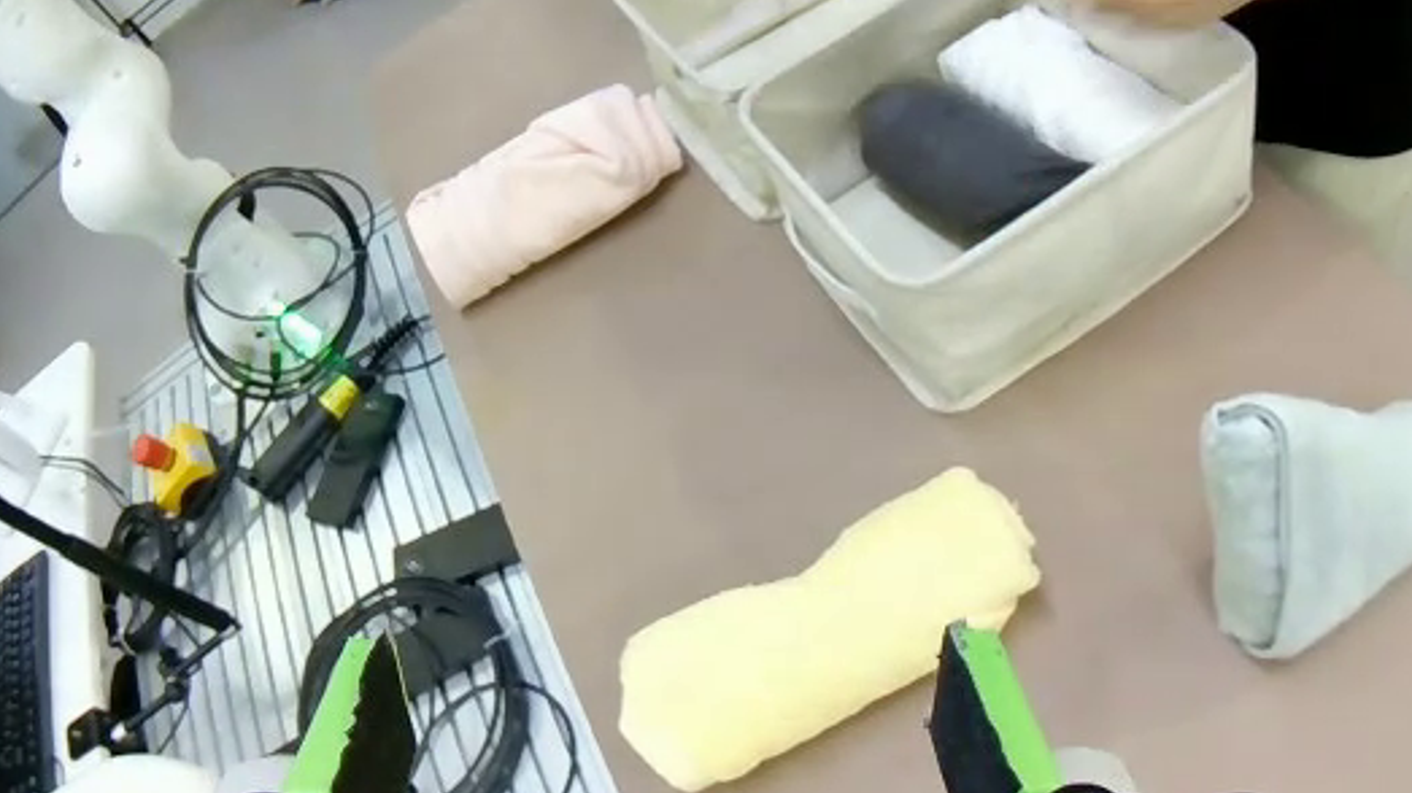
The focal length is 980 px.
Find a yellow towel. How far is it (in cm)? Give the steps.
Location: (827, 627)
Edge pixels: (624, 738), (1026, 529)
Size in the image = sqrt((1026 - 624)^2 + (738 - 529)^2) = 453 px
Actual size: about 24.1 cm
Depth = focal length * actual size / size in the image = 980 * 24.1 / 453 = 52.1 cm
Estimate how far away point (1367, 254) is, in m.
0.544
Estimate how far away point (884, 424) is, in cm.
62.2
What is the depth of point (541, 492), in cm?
69.1
